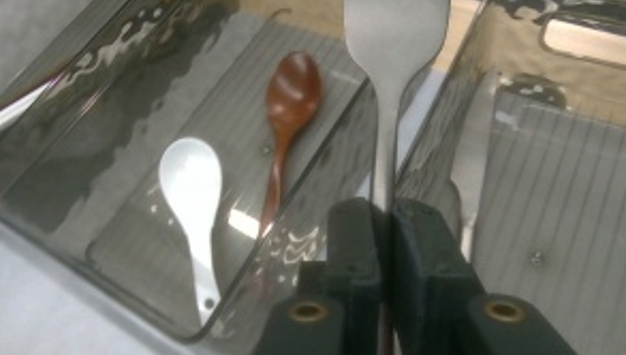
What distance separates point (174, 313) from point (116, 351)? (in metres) The vector from point (174, 313) to point (116, 351) has a length of 0.042 m.
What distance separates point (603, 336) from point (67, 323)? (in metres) The vector from point (603, 336) to point (67, 323) has a length of 0.324 m.
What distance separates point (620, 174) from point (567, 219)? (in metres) The vector from point (620, 174) to point (567, 219) has a length of 0.047 m.
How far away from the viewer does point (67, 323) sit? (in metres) In camera coordinates, point (67, 323) has a depth of 0.306 m.
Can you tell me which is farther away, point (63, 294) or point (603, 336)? For point (63, 294) versus point (603, 336), the deeper object is point (63, 294).
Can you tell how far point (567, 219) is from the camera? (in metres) The camera sees point (567, 219) at a depth of 0.269 m.
